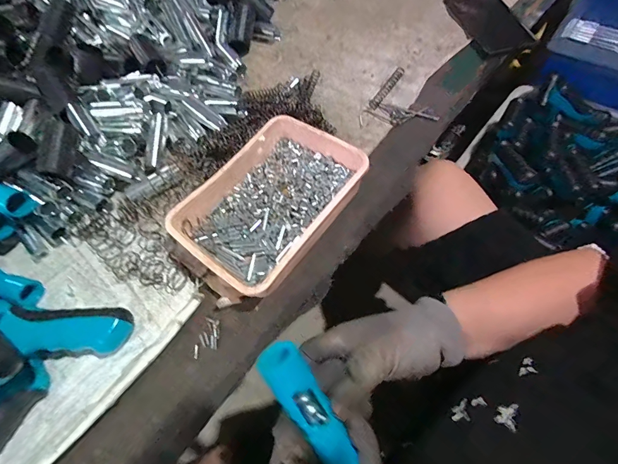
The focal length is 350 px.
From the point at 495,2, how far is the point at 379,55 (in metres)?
0.20

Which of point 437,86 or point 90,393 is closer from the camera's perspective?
point 90,393

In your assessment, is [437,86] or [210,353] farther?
[437,86]

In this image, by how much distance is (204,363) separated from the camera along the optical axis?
0.33 m

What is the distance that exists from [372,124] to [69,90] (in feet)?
1.33

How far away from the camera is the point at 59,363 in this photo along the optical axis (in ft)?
1.15

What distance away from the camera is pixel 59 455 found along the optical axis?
28.9cm

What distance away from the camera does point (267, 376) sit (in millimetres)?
231

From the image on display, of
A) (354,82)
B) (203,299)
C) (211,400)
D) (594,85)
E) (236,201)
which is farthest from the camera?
(594,85)

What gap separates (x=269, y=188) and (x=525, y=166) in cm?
43.7

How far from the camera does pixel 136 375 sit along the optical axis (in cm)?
32.4

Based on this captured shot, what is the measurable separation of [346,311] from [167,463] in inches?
26.40

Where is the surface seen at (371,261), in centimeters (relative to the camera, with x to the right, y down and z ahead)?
(16.8, 7.9, 94.2)

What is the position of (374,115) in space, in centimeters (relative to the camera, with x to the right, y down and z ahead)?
(8.7, -15.6, 46.9)

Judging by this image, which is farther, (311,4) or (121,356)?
(311,4)

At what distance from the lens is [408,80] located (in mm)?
493

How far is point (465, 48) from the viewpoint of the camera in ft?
1.70

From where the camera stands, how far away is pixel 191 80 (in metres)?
0.53

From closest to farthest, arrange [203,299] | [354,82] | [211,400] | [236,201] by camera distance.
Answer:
[211,400] < [203,299] < [236,201] < [354,82]

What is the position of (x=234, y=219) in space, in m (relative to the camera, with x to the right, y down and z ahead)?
(-0.085, -0.014, 0.401)

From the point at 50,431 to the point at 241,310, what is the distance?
19.0cm

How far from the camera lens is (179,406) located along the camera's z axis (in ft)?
1.02
